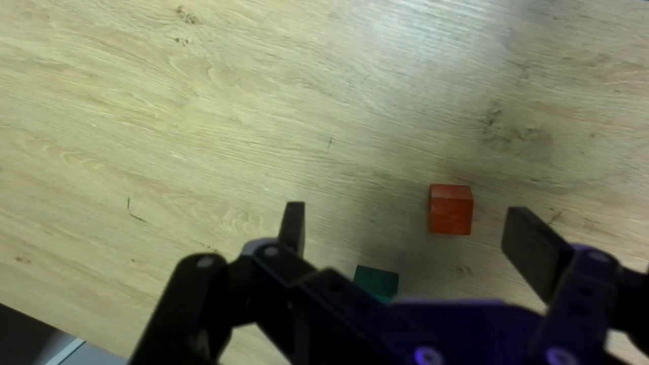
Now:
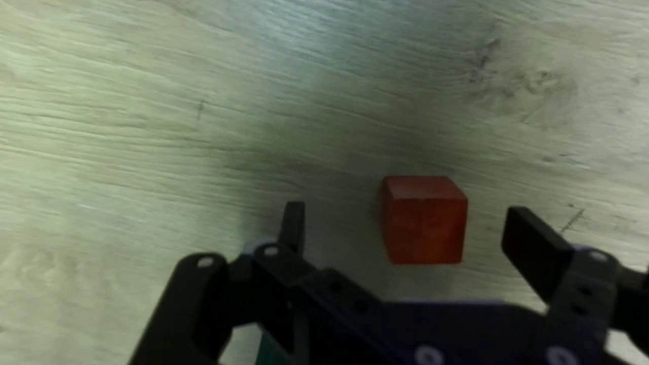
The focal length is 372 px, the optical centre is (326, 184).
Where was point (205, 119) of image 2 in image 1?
[332, 148]
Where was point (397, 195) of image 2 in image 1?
[433, 195]
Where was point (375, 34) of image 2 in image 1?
[427, 106]
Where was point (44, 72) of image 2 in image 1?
[255, 122]
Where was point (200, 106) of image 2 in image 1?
[329, 141]
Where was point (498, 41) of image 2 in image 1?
[500, 111]
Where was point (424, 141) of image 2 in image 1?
[454, 165]
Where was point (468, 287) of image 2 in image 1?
[482, 255]
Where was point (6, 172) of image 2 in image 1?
[231, 170]
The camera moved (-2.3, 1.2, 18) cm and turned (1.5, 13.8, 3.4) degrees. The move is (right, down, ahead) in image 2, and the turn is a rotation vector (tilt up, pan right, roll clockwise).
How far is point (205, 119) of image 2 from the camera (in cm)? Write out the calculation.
In image 1: (332, 148)
Lens distortion: small
Without the rotation = (332, 148) rotated by (-1.5, -13.8, -3.4) degrees = (239, 159)
Parallax in y = 159 - 119 = 40 px
Pixels from centre = 159 - 184 = -25 px
Depth = (focal length * move down - pixels from centre * move ahead) / parallax = (372 * 1.2 - (-25) * 18) / 40 = (446.4 - (-450)) / 40 = 896.4 / 40 = 22.4 cm
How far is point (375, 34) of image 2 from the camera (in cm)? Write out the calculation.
In image 1: (427, 106)
Lens distortion: small
Without the rotation = (427, 106) rotated by (-1.5, -13.8, -3.4) degrees = (331, 116)
Parallax in y = 116 - 34 = 82 px
Pixels from centre = 116 - 184 = -68 px
Depth = (focal length * move down - pixels from centre * move ahead) / parallax = (372 * 1.2 - (-68) * 18) / 82 = (446.4 - (-1224)) / 82 = 1670.4 / 82 = 20.4 cm
